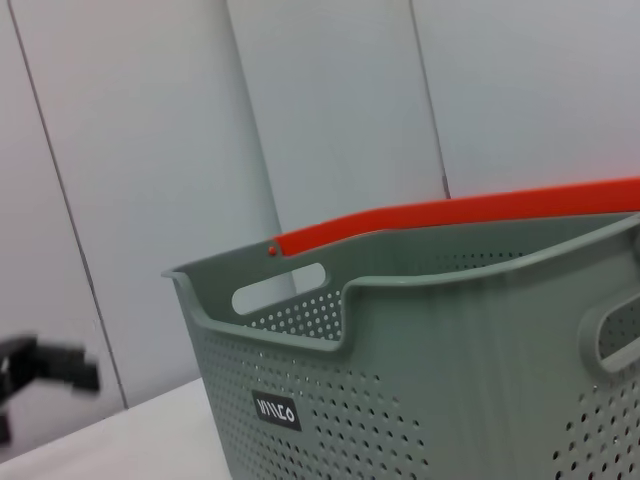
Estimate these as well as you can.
- the depth at the surface at (x=595, y=337)? Roughly is fine. Say it as you would aloud.
- Twenty-seven centimetres.
- How much farther from the viewer is the surface at (x=26, y=195) than the surface at (x=513, y=349)? Roughly is fine. Say it as you would aloud.
- Fifty-one centimetres.
- From the camera, how far is the surface at (x=61, y=123)? Roughly is fine. Say it as you would aloud.
- Seventy-eight centimetres.
- Could you figure out which of the surface at (x=52, y=413) and the surface at (x=386, y=388) is farther away?
- The surface at (x=52, y=413).
- Is the surface at (x=332, y=51) more distant from the camera than 30 centimetres? Reply YES or NO.
- YES.
- Give an estimate of the distance between the surface at (x=386, y=388) and the surface at (x=61, y=123). Roughly is fine. Say it as you would aloud.
- Sixty-five centimetres.
